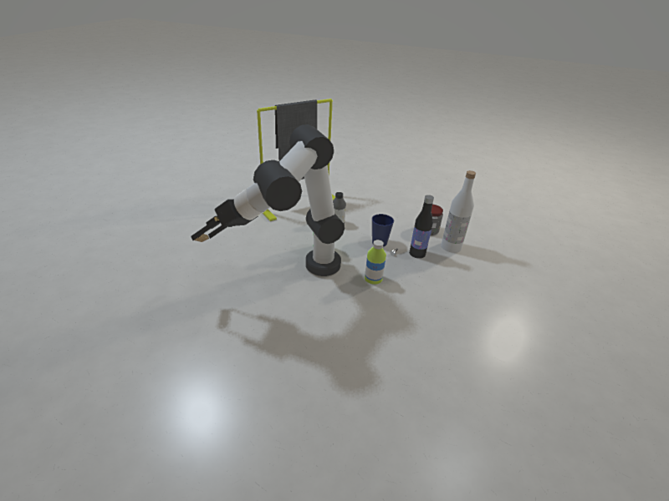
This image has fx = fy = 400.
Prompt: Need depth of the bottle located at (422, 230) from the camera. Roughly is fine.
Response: 1.4 metres.

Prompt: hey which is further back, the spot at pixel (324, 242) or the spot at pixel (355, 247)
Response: The spot at pixel (355, 247) is the more distant one.

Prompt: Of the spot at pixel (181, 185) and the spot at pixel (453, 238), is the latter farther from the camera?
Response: No

